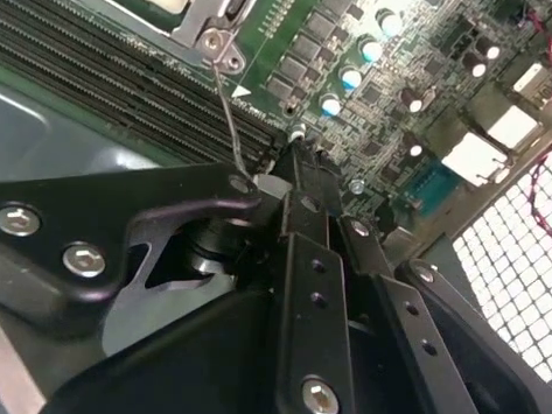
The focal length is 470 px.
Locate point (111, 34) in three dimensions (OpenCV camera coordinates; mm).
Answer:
(-68, -72, 189)

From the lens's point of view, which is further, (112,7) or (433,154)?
(433,154)

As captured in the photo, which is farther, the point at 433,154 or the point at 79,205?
the point at 433,154

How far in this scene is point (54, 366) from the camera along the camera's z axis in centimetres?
6.4

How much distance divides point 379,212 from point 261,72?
9.2cm

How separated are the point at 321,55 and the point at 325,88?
15 mm

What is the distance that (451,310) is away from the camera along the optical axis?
0.346ft

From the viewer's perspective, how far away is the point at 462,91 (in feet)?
0.66

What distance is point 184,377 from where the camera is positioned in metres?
0.07

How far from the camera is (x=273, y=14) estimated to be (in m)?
0.18

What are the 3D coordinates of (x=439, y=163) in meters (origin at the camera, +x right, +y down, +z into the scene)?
(0.077, -0.020, 0.217)

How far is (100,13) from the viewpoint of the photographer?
184mm

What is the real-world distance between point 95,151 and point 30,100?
1.41 inches

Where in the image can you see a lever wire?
(226, 110)

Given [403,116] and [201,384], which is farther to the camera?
[403,116]

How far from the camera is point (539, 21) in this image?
180 mm

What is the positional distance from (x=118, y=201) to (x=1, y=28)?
0.15m

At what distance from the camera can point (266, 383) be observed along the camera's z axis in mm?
66
